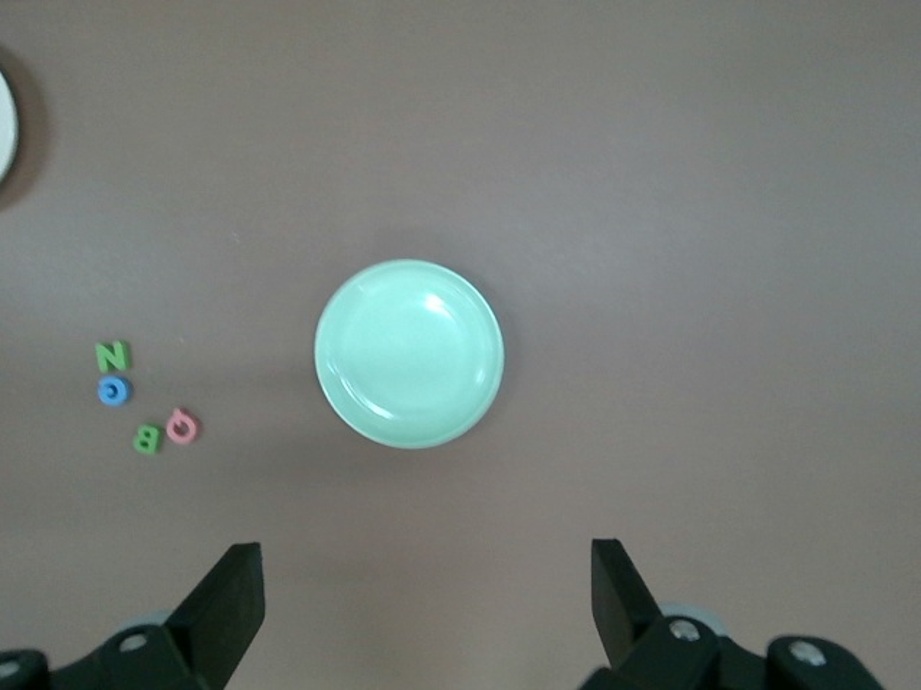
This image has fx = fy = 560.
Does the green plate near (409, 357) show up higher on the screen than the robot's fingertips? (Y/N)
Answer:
Y
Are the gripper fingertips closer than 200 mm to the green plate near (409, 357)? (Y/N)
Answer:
N
